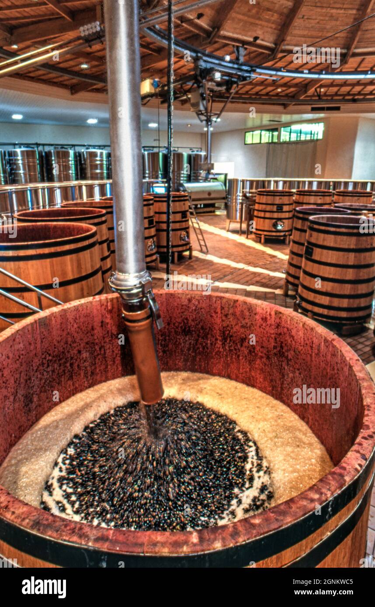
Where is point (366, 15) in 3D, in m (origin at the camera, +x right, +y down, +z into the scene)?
(3.49, -5.61, 7.46)

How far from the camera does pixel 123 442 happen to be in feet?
7.41

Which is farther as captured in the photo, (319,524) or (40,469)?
(40,469)

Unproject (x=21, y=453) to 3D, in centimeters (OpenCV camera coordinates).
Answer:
(-93, 84, 214)

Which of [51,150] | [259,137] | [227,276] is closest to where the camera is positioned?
[227,276]

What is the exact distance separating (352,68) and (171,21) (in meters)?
11.4

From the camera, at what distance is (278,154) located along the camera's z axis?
19297mm

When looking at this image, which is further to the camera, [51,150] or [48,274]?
[51,150]

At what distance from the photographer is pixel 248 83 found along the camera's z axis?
12062 millimetres

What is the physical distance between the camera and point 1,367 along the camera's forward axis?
1.96 meters

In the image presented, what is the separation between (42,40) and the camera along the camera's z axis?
326 inches

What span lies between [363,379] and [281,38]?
9.09 meters

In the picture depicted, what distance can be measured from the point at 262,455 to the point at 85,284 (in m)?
1.85

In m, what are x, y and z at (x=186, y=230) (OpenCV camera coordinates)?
(-0.02, -1.55, 8.09)

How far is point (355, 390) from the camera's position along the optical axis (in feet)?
5.57

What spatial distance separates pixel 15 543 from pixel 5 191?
5.88 metres

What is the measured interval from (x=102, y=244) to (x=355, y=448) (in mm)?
3616

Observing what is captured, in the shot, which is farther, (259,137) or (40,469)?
(259,137)

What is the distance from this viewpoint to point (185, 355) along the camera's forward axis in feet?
9.82

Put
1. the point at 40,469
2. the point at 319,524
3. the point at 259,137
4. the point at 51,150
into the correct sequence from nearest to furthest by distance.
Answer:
the point at 319,524 → the point at 40,469 → the point at 51,150 → the point at 259,137

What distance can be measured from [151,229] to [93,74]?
6.68 metres

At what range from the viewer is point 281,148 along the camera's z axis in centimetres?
1911

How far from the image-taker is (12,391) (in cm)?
212
